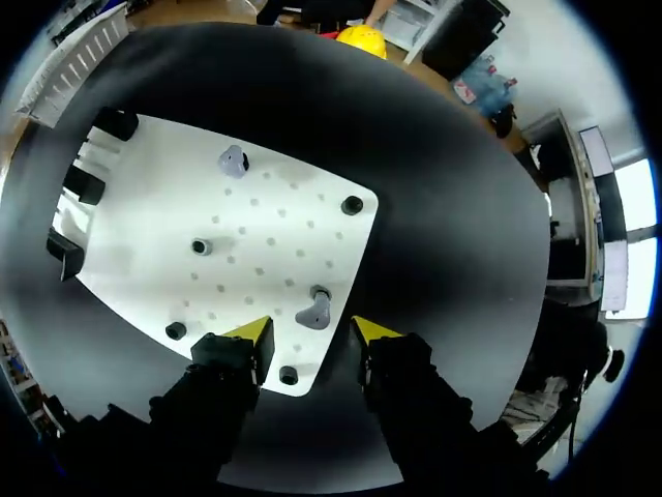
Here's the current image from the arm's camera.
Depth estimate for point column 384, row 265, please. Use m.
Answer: Around 0.157 m
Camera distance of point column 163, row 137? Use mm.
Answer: Around 127 mm
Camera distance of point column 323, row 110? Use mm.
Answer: Around 162 mm
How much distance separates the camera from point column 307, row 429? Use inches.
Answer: Around 5.2 in
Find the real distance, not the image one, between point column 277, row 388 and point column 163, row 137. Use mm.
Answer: Around 209 mm
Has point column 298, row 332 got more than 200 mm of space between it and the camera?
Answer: No
